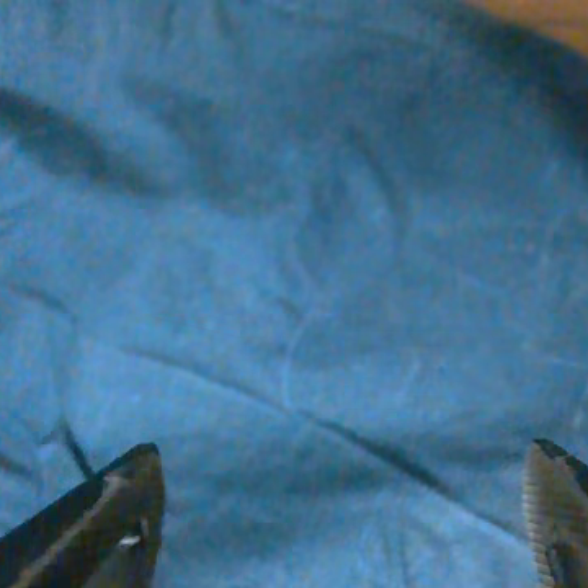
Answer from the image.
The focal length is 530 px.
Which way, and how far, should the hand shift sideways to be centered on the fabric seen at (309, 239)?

left 0.011 m

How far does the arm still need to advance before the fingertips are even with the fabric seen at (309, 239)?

around 0.097 m

